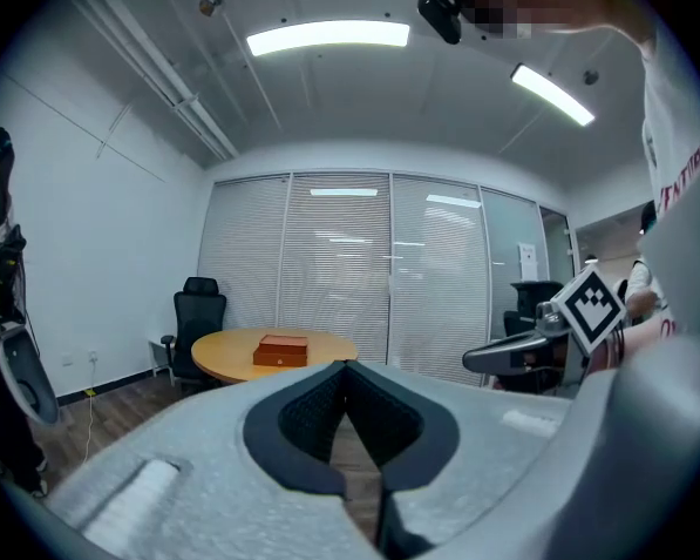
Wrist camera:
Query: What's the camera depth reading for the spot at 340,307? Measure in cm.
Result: about 163cm
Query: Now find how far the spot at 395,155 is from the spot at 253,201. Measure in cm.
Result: about 168cm
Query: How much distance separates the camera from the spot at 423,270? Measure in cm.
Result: about 163cm
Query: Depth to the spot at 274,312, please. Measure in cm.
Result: about 165cm
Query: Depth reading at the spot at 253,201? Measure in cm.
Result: about 173cm
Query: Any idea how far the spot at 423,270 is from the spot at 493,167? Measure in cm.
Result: about 179cm
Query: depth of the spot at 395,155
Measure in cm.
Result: about 171cm
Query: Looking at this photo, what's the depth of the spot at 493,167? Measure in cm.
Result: about 168cm
